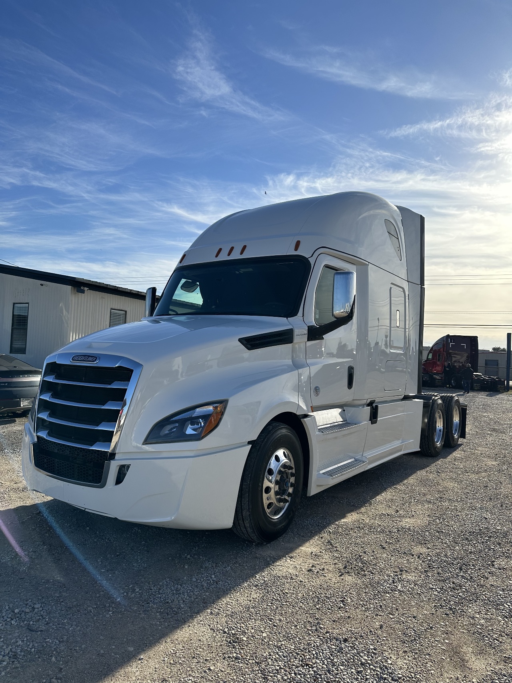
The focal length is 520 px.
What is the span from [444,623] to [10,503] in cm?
420

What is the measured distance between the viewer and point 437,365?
28.7 metres

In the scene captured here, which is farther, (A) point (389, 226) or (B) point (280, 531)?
(A) point (389, 226)

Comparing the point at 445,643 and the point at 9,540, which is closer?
the point at 445,643

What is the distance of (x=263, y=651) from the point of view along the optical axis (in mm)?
2852

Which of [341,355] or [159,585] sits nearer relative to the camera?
[159,585]

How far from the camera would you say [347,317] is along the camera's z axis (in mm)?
5574

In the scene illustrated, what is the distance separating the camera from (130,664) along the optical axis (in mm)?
2725

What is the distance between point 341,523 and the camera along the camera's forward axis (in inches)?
197

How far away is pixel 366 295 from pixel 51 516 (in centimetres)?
406

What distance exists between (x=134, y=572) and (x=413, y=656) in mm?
2012

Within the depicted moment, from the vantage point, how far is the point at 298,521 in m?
5.03

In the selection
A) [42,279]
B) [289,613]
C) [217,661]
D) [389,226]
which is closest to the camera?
[217,661]

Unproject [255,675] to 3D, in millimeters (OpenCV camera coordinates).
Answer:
(-3, 1704, 2641)

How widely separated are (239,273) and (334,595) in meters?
3.19

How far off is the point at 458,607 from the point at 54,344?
15.0 meters

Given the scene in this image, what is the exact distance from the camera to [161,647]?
9.48 feet

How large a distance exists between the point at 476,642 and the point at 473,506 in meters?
2.93

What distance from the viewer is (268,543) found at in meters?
4.39

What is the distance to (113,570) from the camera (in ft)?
12.6

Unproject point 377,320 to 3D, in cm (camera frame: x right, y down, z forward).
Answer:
(148, -26, 635)

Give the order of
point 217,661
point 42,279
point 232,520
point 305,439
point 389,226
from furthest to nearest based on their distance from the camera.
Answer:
point 42,279
point 389,226
point 305,439
point 232,520
point 217,661

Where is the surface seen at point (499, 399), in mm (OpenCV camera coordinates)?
(10523, 2486, 22344)
